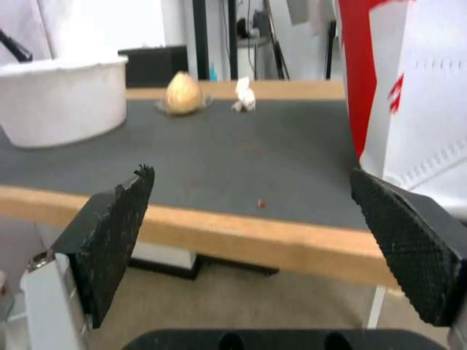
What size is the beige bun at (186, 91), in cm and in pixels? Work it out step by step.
True span ≈ 7.3 cm
Edges: (165, 96), (200, 89)
Span in the image = √((200 − 165)² + (96 − 89)²) = 36 px
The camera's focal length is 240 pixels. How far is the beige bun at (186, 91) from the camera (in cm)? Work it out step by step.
Depth = focal length × true span ÷ span in the image = 240 × 7.3 ÷ 36 = 48.7 cm
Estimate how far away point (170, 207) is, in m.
0.263
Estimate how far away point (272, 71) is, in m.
2.632
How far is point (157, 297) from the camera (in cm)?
117.5
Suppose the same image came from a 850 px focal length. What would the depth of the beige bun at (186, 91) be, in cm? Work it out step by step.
Depth = focal length × true span ÷ span in the image = 850 × 7.3 ÷ 36 = 172.4 cm
